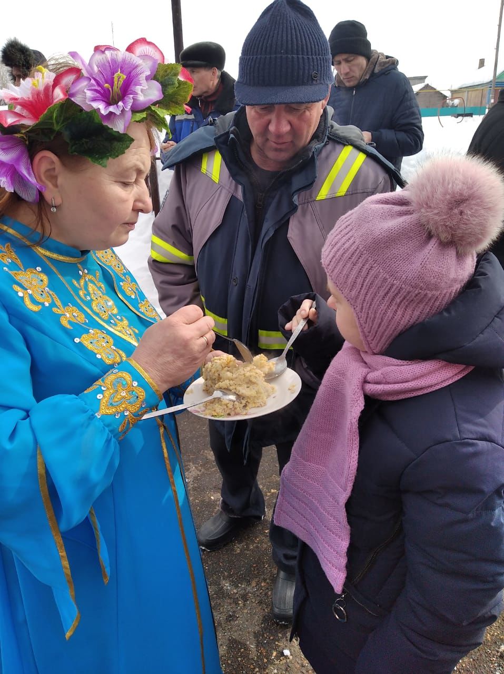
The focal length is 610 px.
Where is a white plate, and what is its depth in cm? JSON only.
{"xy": [272, 405], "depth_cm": 111.4}
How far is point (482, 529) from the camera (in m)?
0.81
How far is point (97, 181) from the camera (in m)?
0.88
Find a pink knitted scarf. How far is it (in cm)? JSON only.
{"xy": [339, 447], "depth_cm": 94.9}
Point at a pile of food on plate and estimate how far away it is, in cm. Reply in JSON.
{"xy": [237, 384], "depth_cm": 113.4}
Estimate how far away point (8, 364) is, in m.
0.80
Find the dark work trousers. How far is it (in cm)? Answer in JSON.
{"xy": [251, 494], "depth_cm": 164.5}
